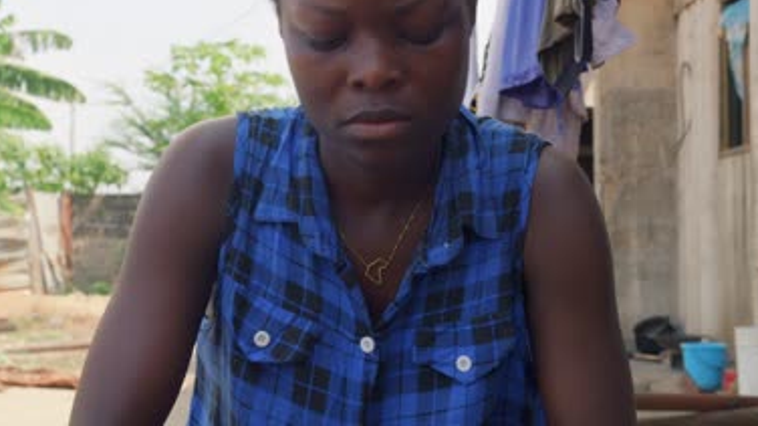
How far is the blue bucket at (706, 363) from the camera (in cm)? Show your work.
Endpoints: (703, 341), (703, 391)
Real span ≈ 21.1 cm
Apparent span = 391 - 341 = 50 px
Focal length ≈ 1060 px
Distance from the camera = focal length · real span / apparent span = 1060 · 21.1 / 50 = 447.3 cm
